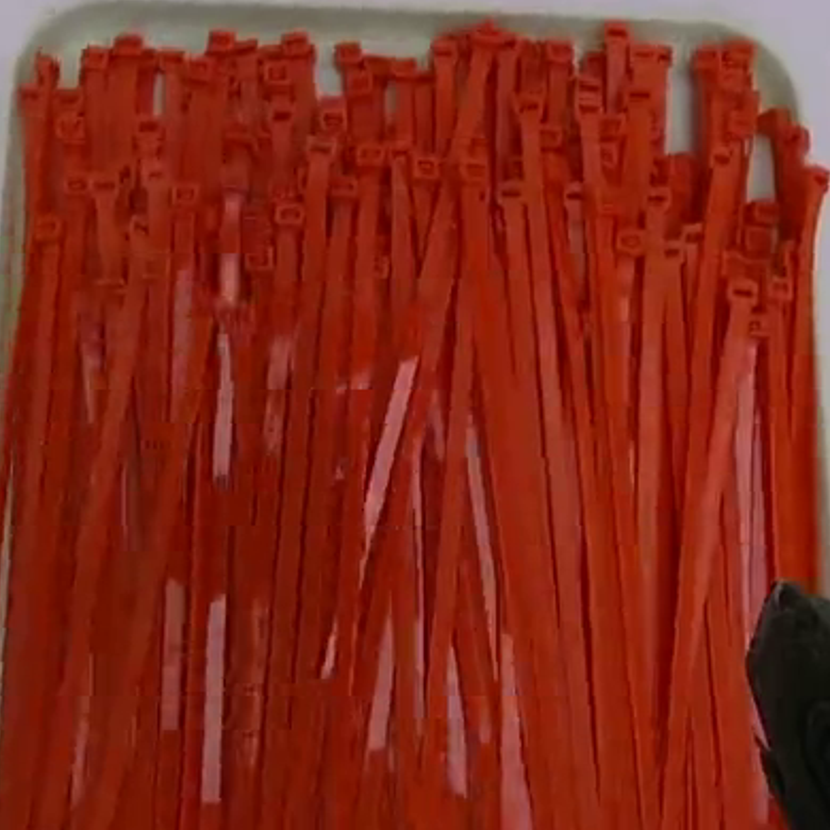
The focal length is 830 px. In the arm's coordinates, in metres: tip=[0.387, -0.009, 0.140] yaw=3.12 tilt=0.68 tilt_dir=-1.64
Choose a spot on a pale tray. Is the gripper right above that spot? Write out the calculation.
Pale tray: at (73, 24)
Spot straight below the gripper: (333, 561)
Gap right in the picture ≈ -0.086 m
Gap up in the picture ≈ 0.174 m
Picture right, in the arm's axes = (cos(yaw), sin(yaw)) = (cos(3.12), sin(3.12)) = (-1.000, 0.022)
Picture up, in the arm's axes = (-sin(yaw), cos(yaw)) = (-0.022, -1.000)
Move = gap right × picture right + gap up × picture up = -0.086 × (-1.000, 0.022) + 0.174 × (-0.022, -1.000) = (0.082, -0.176) m
Goal = tip + move = (0.387, -0.009) + (0.082, -0.176) = (0.469, -0.185) m
Length of the move = √(0.082² + (-0.176)²) = 0.194 m
Lined up (within 0.02 m)? 0.194 ≥ 0.02, so no
